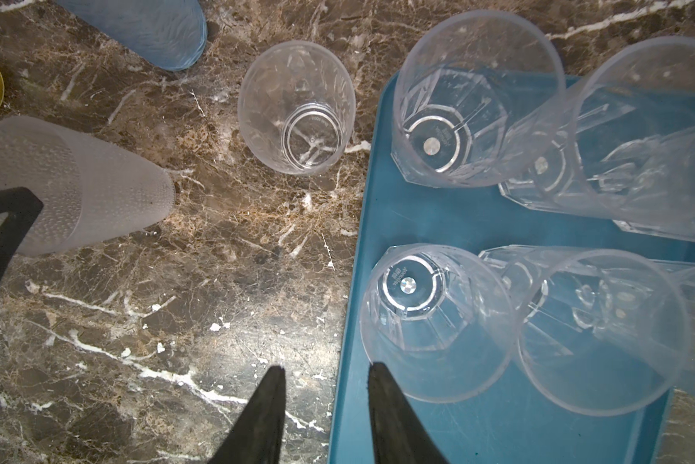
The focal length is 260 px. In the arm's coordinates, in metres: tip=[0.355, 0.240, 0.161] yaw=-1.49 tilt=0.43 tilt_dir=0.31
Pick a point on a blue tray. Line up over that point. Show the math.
Blue tray: at (504, 427)
Where the gripper would land: (344, 281)
Gap right in the image ≈ 0.146 m
Gap up in the image ≈ -0.121 m
Image right, in the arm's axes = (cos(yaw), sin(yaw)) = (cos(-1.49), sin(-1.49)) = (0.081, -0.997)
Image up, in the arm's axes = (-sin(yaw), cos(yaw)) = (0.997, 0.081)
Move = gap right × image right + gap up × image up = 0.146 × (0.081, -0.997) + (-0.121) × (0.997, 0.081) = (-0.109, -0.155) m
Goal = tip + move = (0.355, 0.240) + (-0.109, -0.155) = (0.246, 0.085) m
Distance to move = √((-0.109)² + (-0.155)²) = 0.189 m
Lined up already (within 0.02 m)? 0.189 ≥ 0.02, so no
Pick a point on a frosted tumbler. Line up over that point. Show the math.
Frosted tumbler: at (105, 192)
Where the gripper would land: (344, 281)
Gap right in the image ≈ -0.149 m
Gap up in the image ≈ 0.068 m
Image right, in the arm's axes = (cos(yaw), sin(yaw)) = (cos(-1.49), sin(-1.49)) = (0.081, -0.997)
Image up, in the arm's axes = (-sin(yaw), cos(yaw)) = (0.997, 0.081)
Move = gap right × image right + gap up × image up = -0.149 × (0.081, -0.997) + 0.068 × (0.997, 0.081) = (0.056, 0.154) m
Goal = tip + move = (0.355, 0.240) + (0.056, 0.154) = (0.411, 0.394) m
Distance to move = √(0.056² + 0.154²) = 0.164 m
Lined up already (within 0.02 m)? 0.164 ≥ 0.02, so no
